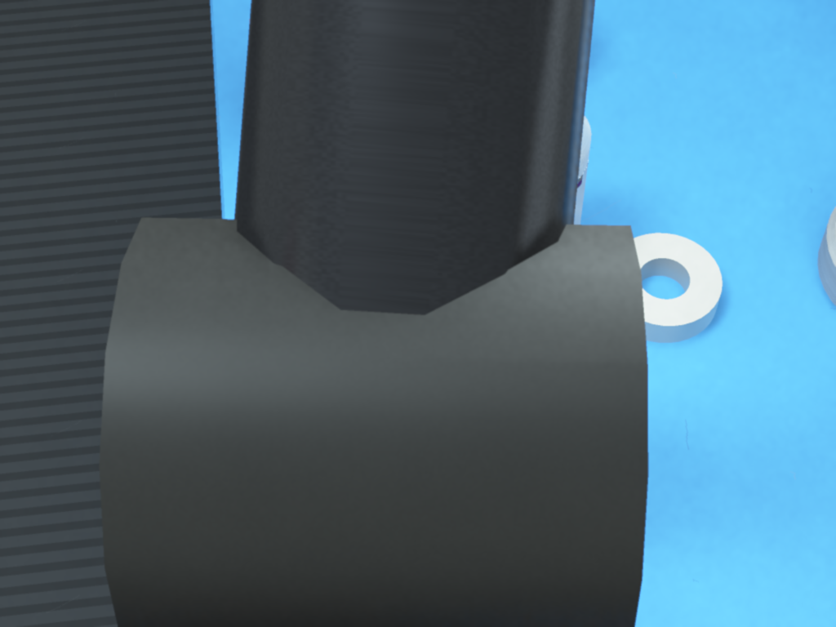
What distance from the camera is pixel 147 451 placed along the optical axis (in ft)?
0.75

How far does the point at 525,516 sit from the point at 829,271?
74.1 centimetres

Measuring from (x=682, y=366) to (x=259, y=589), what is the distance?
703 mm

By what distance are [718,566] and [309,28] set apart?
656 millimetres

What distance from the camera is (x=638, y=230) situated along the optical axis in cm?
97.3

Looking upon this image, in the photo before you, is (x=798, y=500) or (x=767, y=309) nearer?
(x=798, y=500)

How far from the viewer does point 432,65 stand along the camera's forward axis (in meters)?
0.23

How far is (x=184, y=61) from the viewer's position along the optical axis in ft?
6.30

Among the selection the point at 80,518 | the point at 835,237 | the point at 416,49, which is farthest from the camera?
the point at 80,518

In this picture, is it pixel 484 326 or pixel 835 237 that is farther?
pixel 835 237

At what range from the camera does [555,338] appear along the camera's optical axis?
232 millimetres

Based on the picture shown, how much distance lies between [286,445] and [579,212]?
685 millimetres

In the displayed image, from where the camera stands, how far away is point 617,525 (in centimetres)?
22.8

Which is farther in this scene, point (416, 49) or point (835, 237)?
point (835, 237)

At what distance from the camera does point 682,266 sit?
934 millimetres

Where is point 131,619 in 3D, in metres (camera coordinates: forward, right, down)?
(0.241, -0.046, 0.049)

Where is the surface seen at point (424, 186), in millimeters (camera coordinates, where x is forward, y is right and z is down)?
(233, 1, -20)

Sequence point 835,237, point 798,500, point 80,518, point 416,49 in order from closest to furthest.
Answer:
point 416,49
point 798,500
point 835,237
point 80,518

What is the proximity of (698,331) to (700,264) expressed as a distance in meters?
0.04

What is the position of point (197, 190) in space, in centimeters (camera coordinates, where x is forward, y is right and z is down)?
(179.7, -26.4, -14.8)

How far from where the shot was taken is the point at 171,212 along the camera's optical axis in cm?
177.8

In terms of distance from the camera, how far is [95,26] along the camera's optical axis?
1.96 metres

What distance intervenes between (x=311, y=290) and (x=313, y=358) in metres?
0.01
